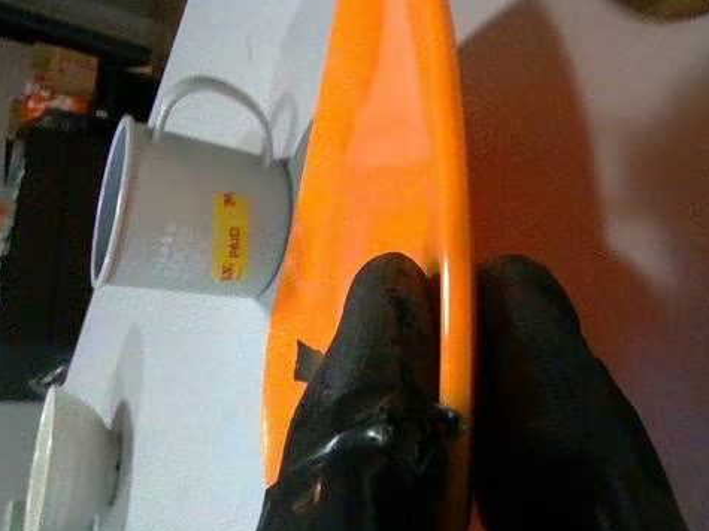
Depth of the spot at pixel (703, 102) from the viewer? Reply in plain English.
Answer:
The range from the camera to the spot at pixel (703, 102) is 10.1 centimeters.
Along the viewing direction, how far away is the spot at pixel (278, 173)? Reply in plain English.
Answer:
The depth of the spot at pixel (278, 173) is 30.2 centimeters.
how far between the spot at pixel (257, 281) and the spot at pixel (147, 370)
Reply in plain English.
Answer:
Going straight from the spot at pixel (257, 281) to the spot at pixel (147, 370) covers 25.1 centimeters.
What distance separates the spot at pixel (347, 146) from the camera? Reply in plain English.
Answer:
In this image, the depth of the spot at pixel (347, 146) is roughly 20.7 centimeters.
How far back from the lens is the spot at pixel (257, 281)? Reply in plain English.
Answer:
The distance between the lens and the spot at pixel (257, 281) is 29.3 centimeters.
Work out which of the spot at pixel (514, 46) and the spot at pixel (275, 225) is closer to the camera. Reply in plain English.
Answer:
The spot at pixel (514, 46) and the spot at pixel (275, 225) differ in depth, and the closer of them is the spot at pixel (514, 46).
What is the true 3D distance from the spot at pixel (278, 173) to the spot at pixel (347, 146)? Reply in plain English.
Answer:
From the spot at pixel (278, 173) to the spot at pixel (347, 146) it is 10.1 centimeters.
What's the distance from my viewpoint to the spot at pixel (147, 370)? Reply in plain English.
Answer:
Looking through the camera, the spot at pixel (147, 370) is about 50.1 centimeters away.
